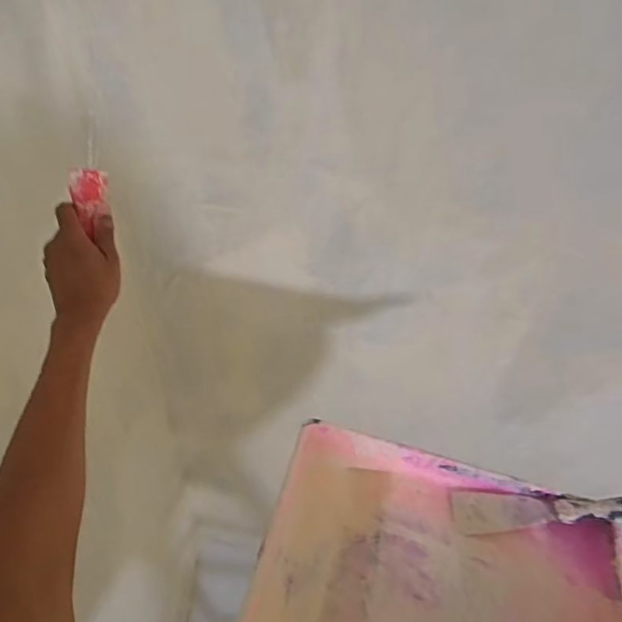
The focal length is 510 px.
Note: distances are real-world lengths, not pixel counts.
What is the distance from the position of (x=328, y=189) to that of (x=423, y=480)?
0.48 metres

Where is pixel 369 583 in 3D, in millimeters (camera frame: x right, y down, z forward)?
(60, 294, 572)

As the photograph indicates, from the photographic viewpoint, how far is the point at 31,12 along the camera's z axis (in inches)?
26.13

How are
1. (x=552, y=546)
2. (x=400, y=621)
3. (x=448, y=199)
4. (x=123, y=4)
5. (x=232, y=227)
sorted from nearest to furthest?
1. (x=400, y=621)
2. (x=552, y=546)
3. (x=123, y=4)
4. (x=448, y=199)
5. (x=232, y=227)

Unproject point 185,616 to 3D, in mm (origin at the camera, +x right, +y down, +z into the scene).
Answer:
(-506, 1213, 2022)

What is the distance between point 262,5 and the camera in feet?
2.28

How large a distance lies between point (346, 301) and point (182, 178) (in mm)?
421

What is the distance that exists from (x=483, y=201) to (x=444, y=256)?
5.43 inches

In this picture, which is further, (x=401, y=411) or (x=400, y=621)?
(x=401, y=411)

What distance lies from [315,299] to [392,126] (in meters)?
0.43

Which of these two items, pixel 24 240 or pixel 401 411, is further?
pixel 401 411

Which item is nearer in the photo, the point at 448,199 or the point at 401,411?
the point at 448,199

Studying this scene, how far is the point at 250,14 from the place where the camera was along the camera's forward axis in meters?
0.70

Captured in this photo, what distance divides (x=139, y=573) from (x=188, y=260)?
1.00 metres

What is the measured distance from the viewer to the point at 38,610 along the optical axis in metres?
0.31

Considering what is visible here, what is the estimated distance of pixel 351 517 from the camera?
64.3 centimetres

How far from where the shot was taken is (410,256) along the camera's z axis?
982 mm

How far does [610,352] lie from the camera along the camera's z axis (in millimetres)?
1071

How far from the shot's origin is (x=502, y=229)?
0.90m

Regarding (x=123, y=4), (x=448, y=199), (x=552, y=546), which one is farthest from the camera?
(x=448, y=199)

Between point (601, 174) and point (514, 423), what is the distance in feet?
2.10

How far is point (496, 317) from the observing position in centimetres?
108.3

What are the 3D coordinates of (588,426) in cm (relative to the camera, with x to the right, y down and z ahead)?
(60.4, 25.3, 121.0)
